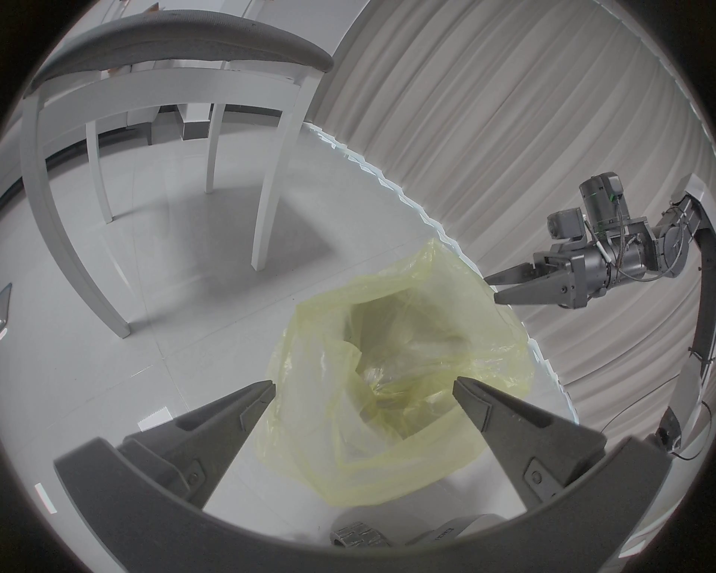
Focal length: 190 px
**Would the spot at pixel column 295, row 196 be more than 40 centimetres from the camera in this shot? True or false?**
true

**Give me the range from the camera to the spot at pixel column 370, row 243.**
75.7 centimetres

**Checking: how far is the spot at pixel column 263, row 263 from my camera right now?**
43.9 centimetres

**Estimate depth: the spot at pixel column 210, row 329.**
31.9 centimetres

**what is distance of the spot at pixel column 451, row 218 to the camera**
123.1 centimetres

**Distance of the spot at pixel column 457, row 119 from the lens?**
91.5 centimetres

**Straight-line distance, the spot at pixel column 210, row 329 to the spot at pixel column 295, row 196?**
59.6 centimetres

